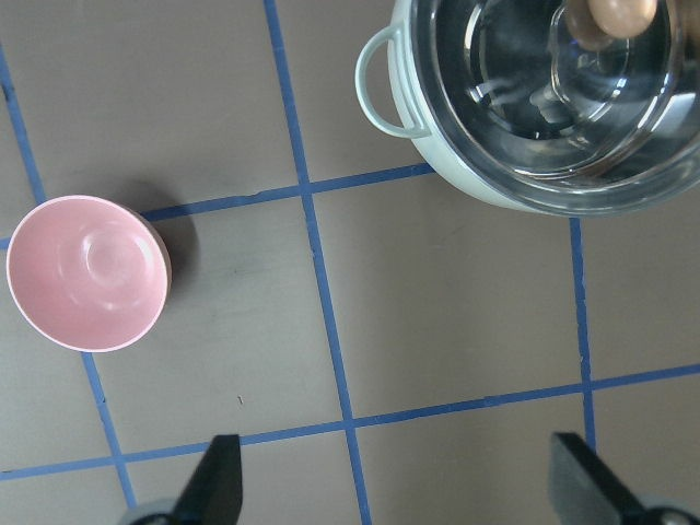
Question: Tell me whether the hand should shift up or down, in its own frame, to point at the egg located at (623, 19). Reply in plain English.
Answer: In the tool frame, pointing straight at the egg located at (623, 19) requires the gripper to move up.

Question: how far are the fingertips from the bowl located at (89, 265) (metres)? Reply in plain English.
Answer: The gap between the jaw tips and the bowl located at (89, 265) is about 0.403 m.

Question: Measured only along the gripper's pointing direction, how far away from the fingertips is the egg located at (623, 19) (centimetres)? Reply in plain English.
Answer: In the pointing direction, the distance still to close between the jaws and the egg located at (623, 19) is 23.1 cm.

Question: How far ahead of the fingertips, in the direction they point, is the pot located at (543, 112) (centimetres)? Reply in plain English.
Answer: To be level with the pot located at (543, 112), the gripper must still advance 25.9 cm.

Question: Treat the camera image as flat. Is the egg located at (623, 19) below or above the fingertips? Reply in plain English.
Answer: The egg located at (623, 19) appears above the fingertips in the camera image.

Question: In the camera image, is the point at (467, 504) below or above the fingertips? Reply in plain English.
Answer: The point at (467, 504) appears below the fingertips in the camera image.

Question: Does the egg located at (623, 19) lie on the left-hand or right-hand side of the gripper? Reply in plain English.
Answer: To bring the tool in line with the egg located at (623, 19), nudge it right.

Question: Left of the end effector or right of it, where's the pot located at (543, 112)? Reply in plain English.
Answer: Aligning the TCP with the pot located at (543, 112) requires a shift to the right.

